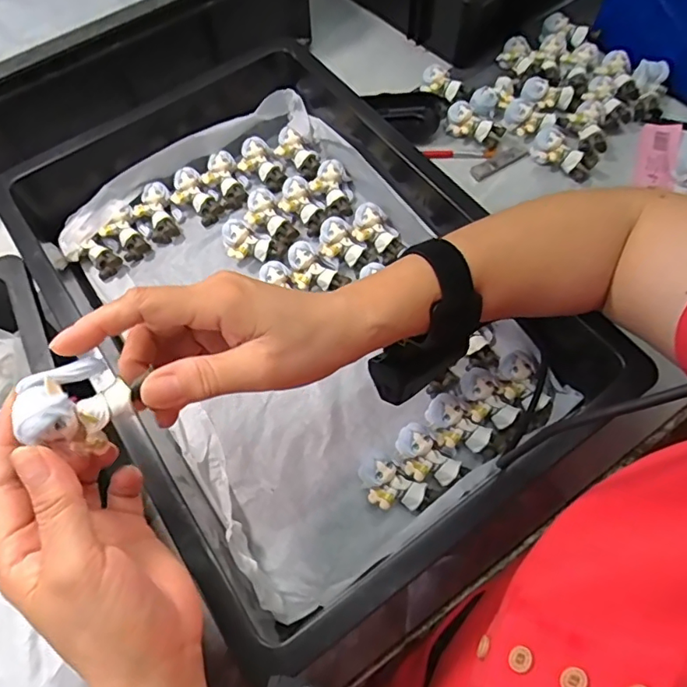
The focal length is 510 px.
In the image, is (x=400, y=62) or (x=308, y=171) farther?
(x=400, y=62)

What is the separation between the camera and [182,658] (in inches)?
8.45

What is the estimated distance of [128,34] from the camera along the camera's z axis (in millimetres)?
476

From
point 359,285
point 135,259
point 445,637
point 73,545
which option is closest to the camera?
point 73,545

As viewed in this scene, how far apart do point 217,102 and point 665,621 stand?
55.5 cm

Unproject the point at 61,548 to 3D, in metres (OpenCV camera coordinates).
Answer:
(-0.109, 0.080, 0.196)

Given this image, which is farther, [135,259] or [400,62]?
[400,62]

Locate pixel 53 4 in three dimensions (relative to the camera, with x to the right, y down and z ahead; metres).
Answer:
(-0.358, -0.418, 0.624)

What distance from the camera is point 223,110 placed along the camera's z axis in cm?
54.3

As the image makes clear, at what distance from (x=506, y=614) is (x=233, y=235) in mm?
366

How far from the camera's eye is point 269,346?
0.245 metres

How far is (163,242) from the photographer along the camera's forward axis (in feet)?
1.609

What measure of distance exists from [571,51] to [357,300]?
1.381 ft

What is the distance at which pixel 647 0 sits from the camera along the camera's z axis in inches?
17.94

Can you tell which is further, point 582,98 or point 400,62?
point 400,62

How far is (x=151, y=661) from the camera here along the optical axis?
20.0cm

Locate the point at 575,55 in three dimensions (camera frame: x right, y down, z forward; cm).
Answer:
(22.8, -28.4, 51.4)

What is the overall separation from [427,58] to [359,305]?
0.425 meters

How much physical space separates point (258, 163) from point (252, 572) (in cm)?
38.0

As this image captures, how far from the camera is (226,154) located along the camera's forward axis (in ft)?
1.667

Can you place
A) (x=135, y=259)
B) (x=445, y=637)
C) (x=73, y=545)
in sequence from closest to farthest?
(x=73, y=545) < (x=445, y=637) < (x=135, y=259)

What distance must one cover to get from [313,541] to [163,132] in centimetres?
42.1

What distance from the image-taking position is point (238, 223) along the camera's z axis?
0.475m
